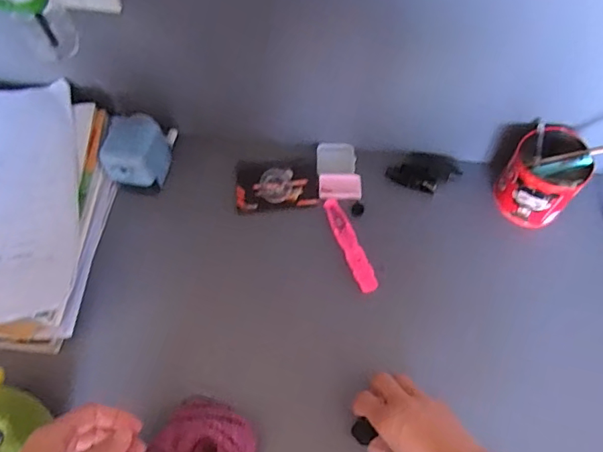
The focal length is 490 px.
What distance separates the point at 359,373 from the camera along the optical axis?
0.559 meters

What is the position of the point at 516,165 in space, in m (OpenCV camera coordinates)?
(0.260, -0.072, 0.575)

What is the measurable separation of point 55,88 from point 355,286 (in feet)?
1.455

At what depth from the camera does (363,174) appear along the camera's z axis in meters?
0.649

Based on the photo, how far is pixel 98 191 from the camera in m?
0.616

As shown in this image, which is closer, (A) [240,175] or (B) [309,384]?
(B) [309,384]

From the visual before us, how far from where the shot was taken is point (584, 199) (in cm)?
64.4

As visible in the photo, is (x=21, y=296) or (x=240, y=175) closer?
(x=21, y=296)

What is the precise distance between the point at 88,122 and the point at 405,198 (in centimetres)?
40.3

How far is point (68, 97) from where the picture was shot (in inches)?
24.64

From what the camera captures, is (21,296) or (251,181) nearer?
(21,296)

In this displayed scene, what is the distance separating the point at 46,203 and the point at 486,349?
569 mm

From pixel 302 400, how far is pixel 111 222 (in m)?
0.323

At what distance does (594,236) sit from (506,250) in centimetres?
11.1

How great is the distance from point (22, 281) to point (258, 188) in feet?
0.923

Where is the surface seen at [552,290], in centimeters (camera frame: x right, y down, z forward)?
(32.5, 8.3, 60.8)

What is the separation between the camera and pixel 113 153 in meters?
0.600

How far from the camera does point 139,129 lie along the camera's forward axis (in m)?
0.604

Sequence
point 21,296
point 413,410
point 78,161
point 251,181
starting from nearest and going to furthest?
point 413,410 → point 21,296 → point 78,161 → point 251,181

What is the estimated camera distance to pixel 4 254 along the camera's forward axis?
529 mm

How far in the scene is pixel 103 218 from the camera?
623mm

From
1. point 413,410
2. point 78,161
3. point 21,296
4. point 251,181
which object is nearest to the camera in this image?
point 413,410

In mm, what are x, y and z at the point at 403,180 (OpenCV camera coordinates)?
(137, -60, 644)
